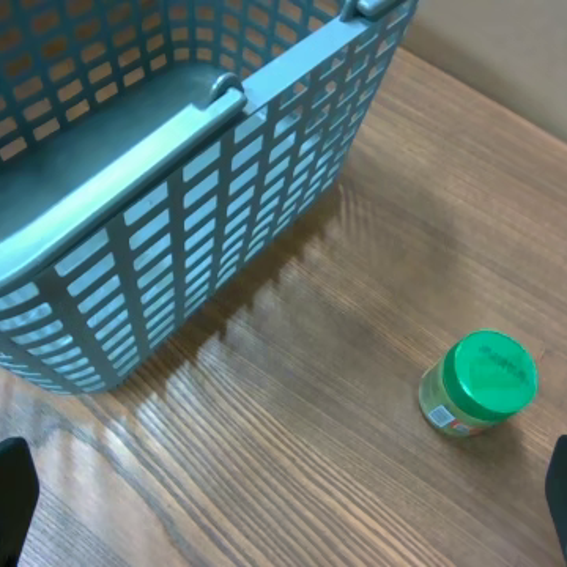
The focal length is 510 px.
**Does the left half of the photo contain more or less of the jar than the right half?**
less

**In a horizontally flipped print of this photo, which half, right or left, should you tell a friend to check for the part of the grey basket at 60,151?**
right

